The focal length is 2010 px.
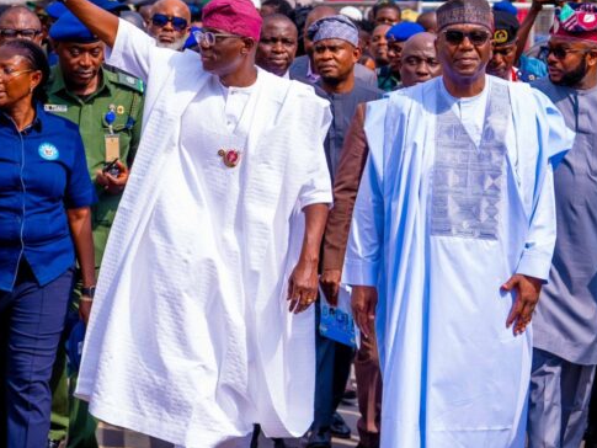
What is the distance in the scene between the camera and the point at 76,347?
8.77 meters

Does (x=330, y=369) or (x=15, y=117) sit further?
(x=330, y=369)

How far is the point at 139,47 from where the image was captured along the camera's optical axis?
7755mm

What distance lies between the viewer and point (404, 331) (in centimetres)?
745

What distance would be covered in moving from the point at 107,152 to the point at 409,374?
1.87m

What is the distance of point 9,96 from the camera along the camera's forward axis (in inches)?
298

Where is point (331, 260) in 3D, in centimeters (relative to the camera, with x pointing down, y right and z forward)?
(14, 13, 777)

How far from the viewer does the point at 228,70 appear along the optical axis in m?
7.59

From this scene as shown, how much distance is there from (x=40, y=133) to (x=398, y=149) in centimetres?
138

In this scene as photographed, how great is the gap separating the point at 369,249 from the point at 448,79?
0.70 metres

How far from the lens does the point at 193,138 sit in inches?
299

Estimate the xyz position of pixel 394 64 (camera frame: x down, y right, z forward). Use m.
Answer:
(-0.96, 0.58, 12.14)

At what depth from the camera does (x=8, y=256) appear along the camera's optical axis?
25.0 feet

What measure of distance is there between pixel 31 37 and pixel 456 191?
12.0ft

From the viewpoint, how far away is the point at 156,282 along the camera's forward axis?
24.9 feet

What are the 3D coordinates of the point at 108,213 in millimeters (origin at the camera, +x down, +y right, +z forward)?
(-45, -809, 8552)

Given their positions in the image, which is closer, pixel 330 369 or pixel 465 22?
pixel 465 22

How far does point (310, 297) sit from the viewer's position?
24.8ft

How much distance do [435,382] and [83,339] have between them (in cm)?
183

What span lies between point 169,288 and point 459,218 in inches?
44.0
